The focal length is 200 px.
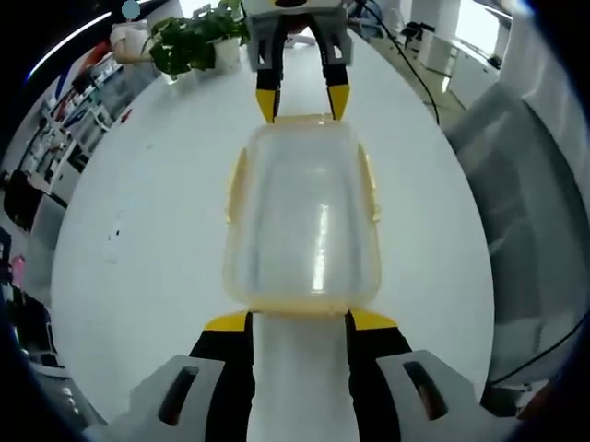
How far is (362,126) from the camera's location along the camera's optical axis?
0.905ft

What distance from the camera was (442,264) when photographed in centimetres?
17.9

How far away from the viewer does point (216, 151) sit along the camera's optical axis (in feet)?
0.92

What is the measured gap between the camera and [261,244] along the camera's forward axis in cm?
20.9

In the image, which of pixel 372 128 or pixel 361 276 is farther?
pixel 372 128

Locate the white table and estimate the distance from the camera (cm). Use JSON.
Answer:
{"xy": [138, 276], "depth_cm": 20.3}

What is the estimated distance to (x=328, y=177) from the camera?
23.6cm

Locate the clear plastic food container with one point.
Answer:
(302, 221)

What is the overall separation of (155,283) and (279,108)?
34.8 cm

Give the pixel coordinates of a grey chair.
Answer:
(530,211)

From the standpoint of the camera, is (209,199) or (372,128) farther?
(372,128)

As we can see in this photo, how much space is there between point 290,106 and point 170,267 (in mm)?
327

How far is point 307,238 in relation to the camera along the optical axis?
0.680 ft

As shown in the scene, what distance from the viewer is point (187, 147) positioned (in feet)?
0.97

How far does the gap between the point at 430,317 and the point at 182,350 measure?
283mm

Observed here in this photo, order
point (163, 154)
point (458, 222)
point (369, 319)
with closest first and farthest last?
point (369, 319), point (458, 222), point (163, 154)

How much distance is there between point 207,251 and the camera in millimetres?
211

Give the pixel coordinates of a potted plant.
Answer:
[194,37]

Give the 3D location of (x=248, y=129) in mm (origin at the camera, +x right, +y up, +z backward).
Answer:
(-87, 155, -295)

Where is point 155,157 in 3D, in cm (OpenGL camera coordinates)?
(-29.7, 13.3, -30.4)

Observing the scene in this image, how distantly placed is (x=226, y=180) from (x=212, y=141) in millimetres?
105
